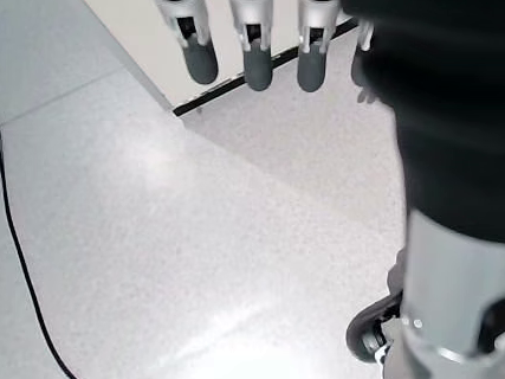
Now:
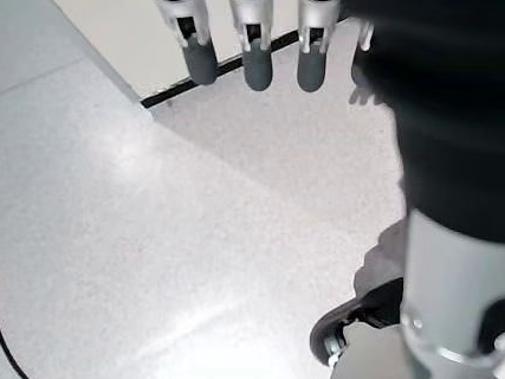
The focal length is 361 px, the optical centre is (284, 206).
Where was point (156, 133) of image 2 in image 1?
[188, 139]
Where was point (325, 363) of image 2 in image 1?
[365, 358]
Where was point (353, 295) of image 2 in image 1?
[387, 293]
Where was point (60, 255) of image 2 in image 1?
[102, 259]
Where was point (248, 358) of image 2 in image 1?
[287, 355]
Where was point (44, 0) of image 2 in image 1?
[89, 18]
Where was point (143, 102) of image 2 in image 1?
[175, 110]
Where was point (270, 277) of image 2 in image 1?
[304, 276]
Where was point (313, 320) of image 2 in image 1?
[349, 317]
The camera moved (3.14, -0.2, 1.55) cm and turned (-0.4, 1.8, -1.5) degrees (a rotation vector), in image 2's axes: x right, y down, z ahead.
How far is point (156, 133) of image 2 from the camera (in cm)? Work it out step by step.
Same point in image 1: (188, 139)
Lens distortion: small
Corrected for the turn = (188, 139) rotated by (0.4, -1.8, 1.5) degrees = (177, 133)
Parallax in x = 177 - 156 = 21 px
Pixels from centre = 177 - 284 = -107 px
Depth = (focal length * move right - pixels from centre * move ahead) / parallax = (361 * 3.14 - (-107) * 1.55) / 21 = (1133.54 - (-165.85)) / 21 = 1299.39 / 21 = 61.9 cm
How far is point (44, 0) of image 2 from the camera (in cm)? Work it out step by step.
Same point in image 1: (89, 18)
Lens distortion: too large to triangulate
Depth by eye: about 43.0 cm
